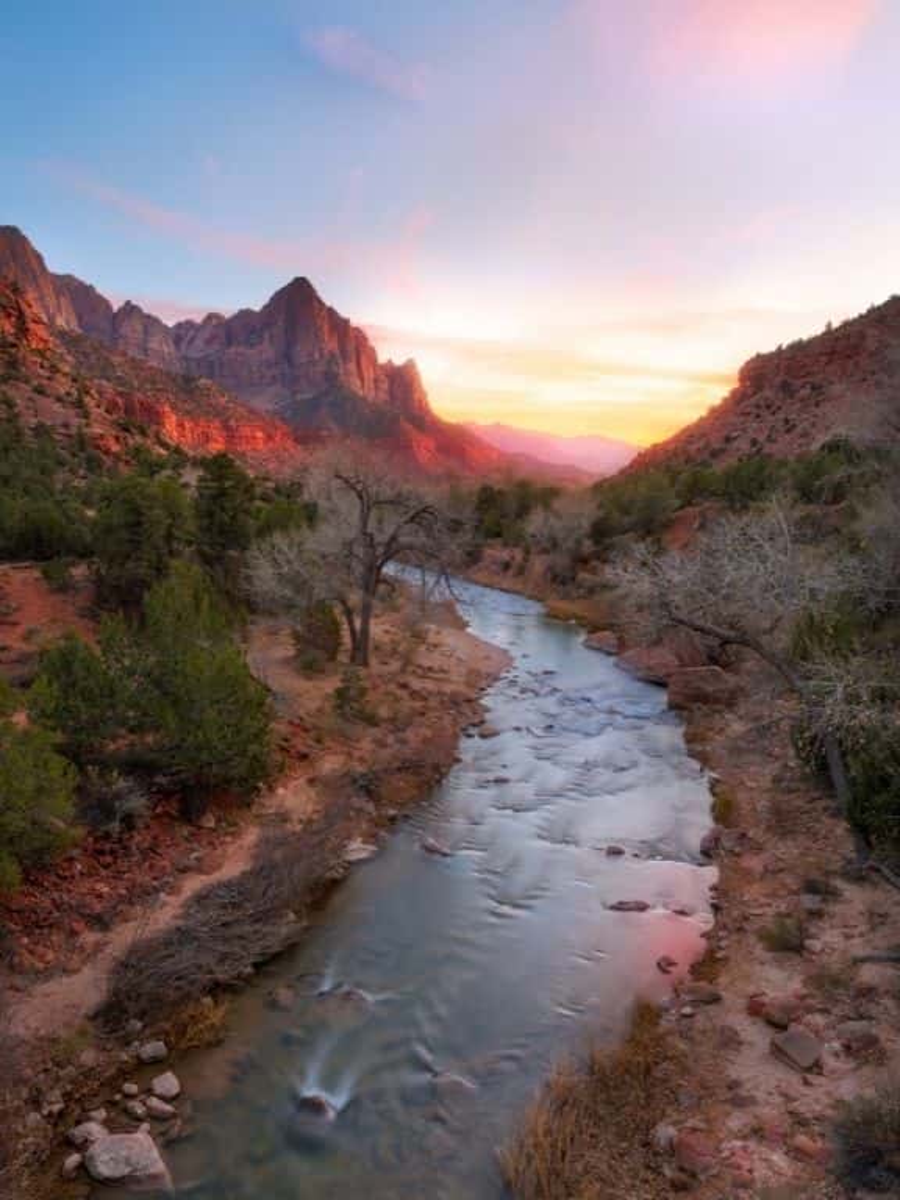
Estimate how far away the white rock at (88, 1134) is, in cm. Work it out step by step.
Opposite edges: (70, 1143), (104, 1124)
Physical size: about 36.2 cm
Apparent size = sqrt((104 - 70)^2 + (1143 - 1124)^2) = 39 px
Focal length: about 730 px
Distance from the camera = focal length * physical size / apparent size = 730 * 36.2 / 39 = 677.6 cm
